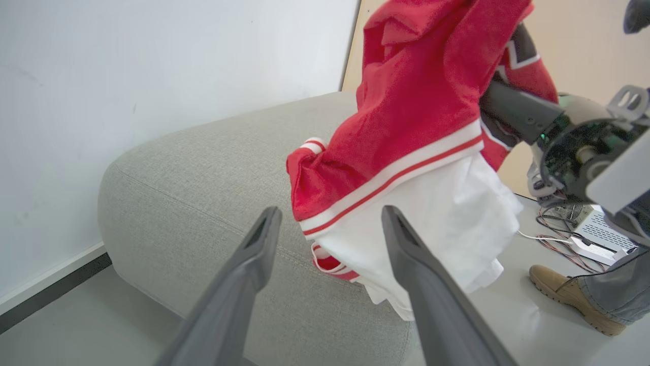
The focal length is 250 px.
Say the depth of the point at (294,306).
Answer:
About 29.7 cm.
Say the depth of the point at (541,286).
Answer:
About 78.8 cm.
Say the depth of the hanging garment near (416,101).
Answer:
About 13.9 cm.
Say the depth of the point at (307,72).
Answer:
About 116.2 cm.
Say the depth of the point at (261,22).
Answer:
About 76.0 cm.
